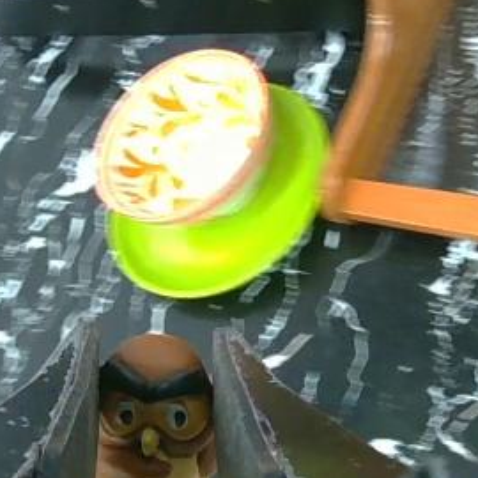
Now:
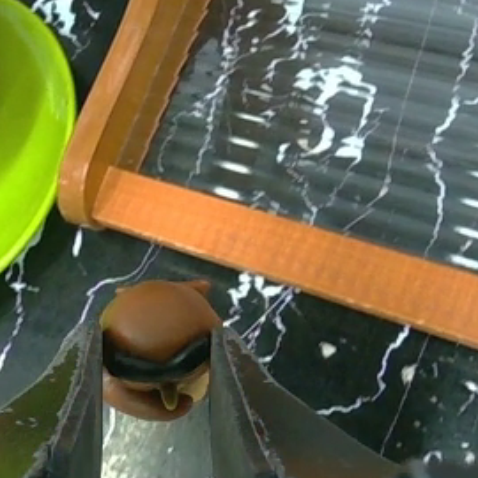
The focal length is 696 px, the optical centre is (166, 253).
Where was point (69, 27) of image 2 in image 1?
[324, 103]
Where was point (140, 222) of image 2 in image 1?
[380, 211]
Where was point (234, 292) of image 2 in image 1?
[452, 260]
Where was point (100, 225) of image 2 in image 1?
[348, 219]
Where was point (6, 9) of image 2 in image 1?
[278, 95]
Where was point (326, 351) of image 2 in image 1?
out of view
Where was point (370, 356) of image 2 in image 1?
out of view
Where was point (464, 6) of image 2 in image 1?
out of view
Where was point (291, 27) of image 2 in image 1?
out of view
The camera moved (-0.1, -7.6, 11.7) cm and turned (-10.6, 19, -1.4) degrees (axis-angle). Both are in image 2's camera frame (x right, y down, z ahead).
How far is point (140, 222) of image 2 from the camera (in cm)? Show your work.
Same point in image 1: (380, 211)
Lens distortion: small
With the camera's turn undone = (380, 211) rotated by (10.6, -19, 1.4) degrees = (147, 85)
Shift in y = 85 - 222 = -137 px
Pixels from centre = 85 - 253 = -168 px
Depth = (focal length * move down - pixels from centre * move ahead) / shift = (696 * (-7.6) - (-168) * 11.7) / (-137) = (-5289.6 - (-1965.6)) / (-137) = -3324 / (-137) = 24.3 cm
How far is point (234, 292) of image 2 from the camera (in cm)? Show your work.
Same point in image 1: (452, 260)
Lens distortion: small
With the camera's turn undone = (452, 260) rotated by (10.6, -19, 1.4) degrees = (209, 137)
Shift in y = 137 - 292 = -155 px
Pixels from centre = 137 - 253 = -116 px
Depth = (focal length * move down - pixels from centre * move ahead) / shift = (696 * (-7.6) - (-116) * 11.7) / (-155) = (-5289.6 - (-1357.2)) / (-155) = -3932.4 / (-155) = 25.4 cm
